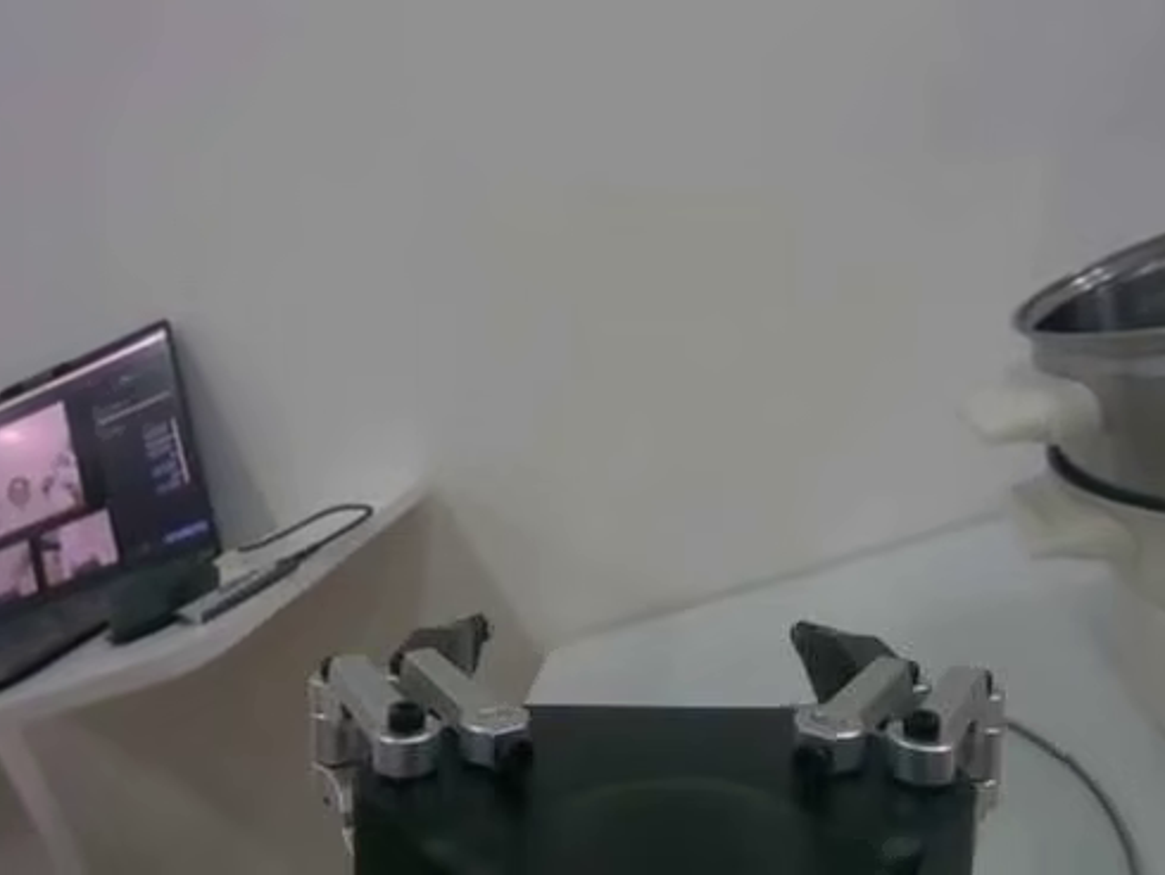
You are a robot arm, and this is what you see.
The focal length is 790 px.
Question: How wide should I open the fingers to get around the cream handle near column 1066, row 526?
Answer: 3.2 centimetres.

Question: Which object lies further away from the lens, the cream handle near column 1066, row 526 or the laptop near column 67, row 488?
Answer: The laptop.

